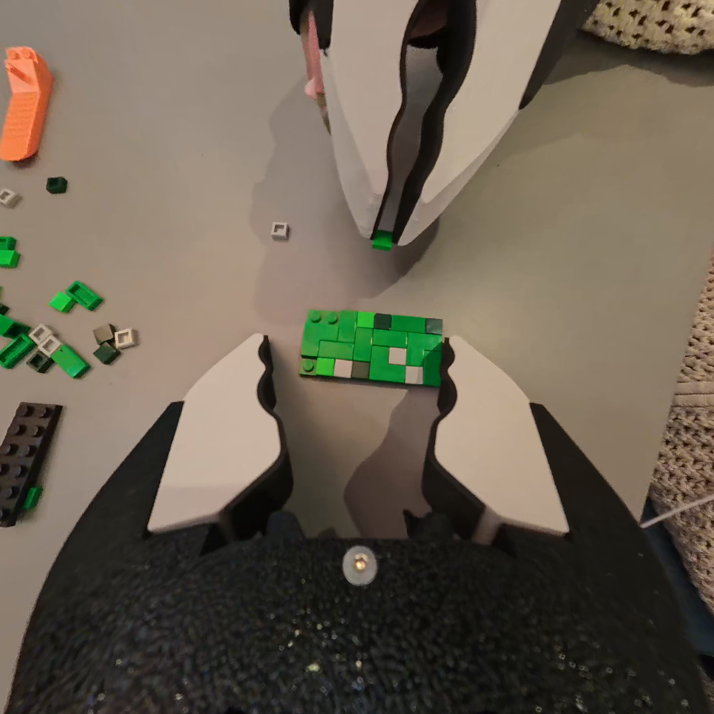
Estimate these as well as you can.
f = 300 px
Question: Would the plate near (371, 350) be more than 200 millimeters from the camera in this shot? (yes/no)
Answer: No.

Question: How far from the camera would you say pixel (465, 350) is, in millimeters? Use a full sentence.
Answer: By my estimate, pixel (465, 350) is 114 millimeters from the camera.

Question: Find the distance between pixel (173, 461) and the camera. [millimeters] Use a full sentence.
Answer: The range from the camera to pixel (173, 461) is 71 millimeters.

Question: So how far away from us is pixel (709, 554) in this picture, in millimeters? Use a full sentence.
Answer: Pixel (709, 554) lies at roughly 188 millimeters from the camera.

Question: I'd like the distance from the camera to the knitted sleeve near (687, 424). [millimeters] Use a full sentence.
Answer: Measured from the camera, the knitted sleeve near (687, 424) is 177 millimeters away.

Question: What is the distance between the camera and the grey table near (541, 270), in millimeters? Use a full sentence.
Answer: The grey table near (541, 270) sits 154 millimeters from the camera.

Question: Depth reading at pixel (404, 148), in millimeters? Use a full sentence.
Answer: In camera coordinates, pixel (404, 148) has a depth of 172 millimeters.

